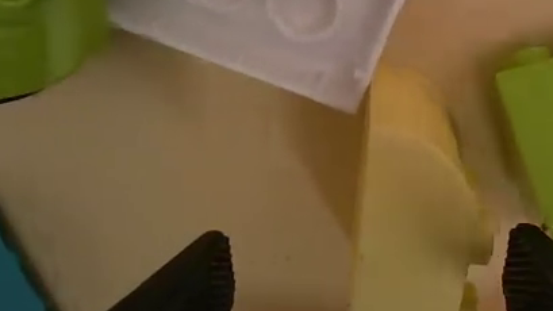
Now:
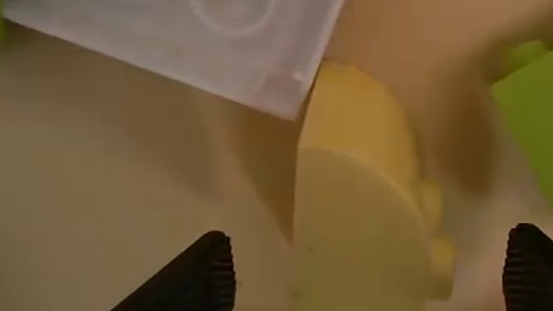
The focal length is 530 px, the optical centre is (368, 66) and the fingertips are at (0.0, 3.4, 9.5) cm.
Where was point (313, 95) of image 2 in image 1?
[371, 91]
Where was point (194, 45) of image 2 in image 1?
[269, 48]
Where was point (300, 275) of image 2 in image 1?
[365, 240]
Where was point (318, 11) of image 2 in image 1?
[377, 19]
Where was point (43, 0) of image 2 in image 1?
[144, 9]
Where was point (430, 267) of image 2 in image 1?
[472, 236]
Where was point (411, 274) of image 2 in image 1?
[456, 242]
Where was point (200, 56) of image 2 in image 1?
[275, 57]
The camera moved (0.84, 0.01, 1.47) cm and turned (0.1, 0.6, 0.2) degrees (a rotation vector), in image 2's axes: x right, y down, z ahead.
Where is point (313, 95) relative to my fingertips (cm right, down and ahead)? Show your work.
In image 1: (371, 91)
Lens distortion: small
Corrected for the turn = (371, 91) rotated by (-0.1, -0.6, -0.2) degrees = (366, 92)
Disparity in x = 366 - 313 = 53 px
Pixels from centre = 366 - 368 = -2 px
Depth = (focal length * move right - pixels from centre * move ahead) / disparity = (530 * 0.84 - (-2) * 1.47) / 53 = (445.2 - (-2.94)) / 53 = 448.14 / 53 = 8.5 cm
Right of the camera = (x - centre x) * depth / focal length = (313 - 368) * 8.5 / 530 = -0.9 cm
Down from the camera = (y - centre y) * depth / focal length = (95 - 66) * 8.5 / 530 = 0.5 cm
From the fingertips = (right, down, depth) - fingertips = (-0.9, 0.5, 8.5) - (0.0, 3.4, 9.5) = (-0.9, -2.9, -1.0) cm
Would the fingertips close on that exact spot? no
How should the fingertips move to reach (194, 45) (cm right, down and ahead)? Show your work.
In image 1: (269, 48)
Lens distortion: small
Corrected for the turn = (269, 48) rotated by (-0.1, -0.6, -0.2) degrees = (263, 49)
Disparity in x = 263 - 194 = 69 px
Pixels from centre = 263 - 368 = -105 px
Depth = (focal length * move right - pixels from centre * move ahead) / disparity = (530 * 0.84 - (-105) * 1.47) / 69 = (445.2 - (-154.35)) / 69 = 599.55 / 69 = 8.7 cm
Right of the camera = (x - centre x) * depth / focal length = (194 - 368) * 8.7 / 530 = -2.9 cm
Down from the camera = (y - centre y) * depth / focal length = (45 - 66) * 8.7 / 530 = -0.3 cm
From the fingertips = (right, down, depth) - fingertips = (-2.9, -0.3, 8.7) - (0.0, 3.4, 9.5) = (-2.9, -3.7, -0.8) cm
Would the fingertips close on that exact spot? no
